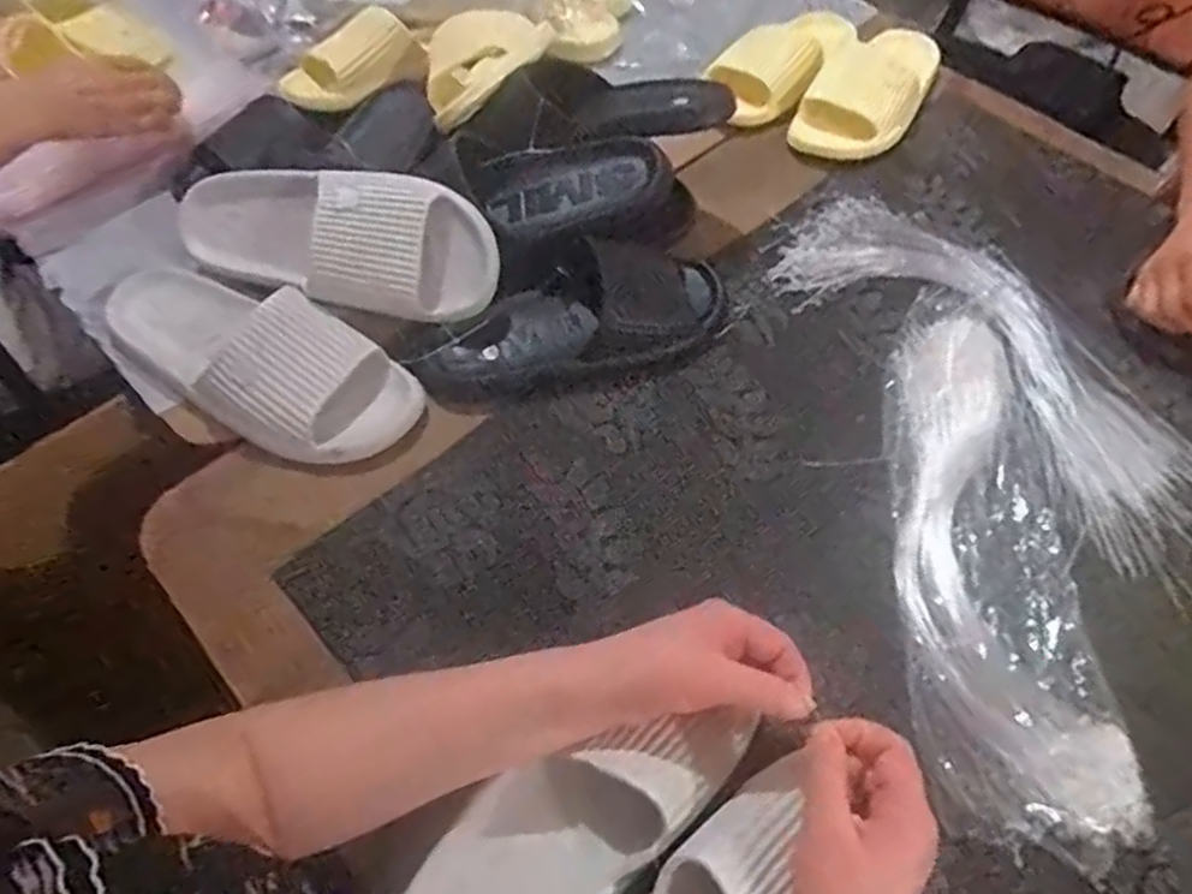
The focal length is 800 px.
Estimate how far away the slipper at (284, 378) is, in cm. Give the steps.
Edge pixels: (136, 275), (390, 446)
Real size parallel to the image plane ~ 24.9 cm
Size in pixels = sqrt((390 - 136)**2 + (446 - 275)**2) = 306 px
Depth = focal length * real size / size in pixels = 800 * 24.9 / 306 = 65.1 cm
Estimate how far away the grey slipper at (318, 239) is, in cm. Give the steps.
Edge pixels: (178, 204), (499, 271)
Real size parallel to the image plane ~ 27.4 cm
Size in pixels = sqrt((499 - 178)**2 + (271 - 204)**2) = 328 px
Depth = focal length * real size / size in pixels = 800 * 27.4 / 328 = 66.8 cm
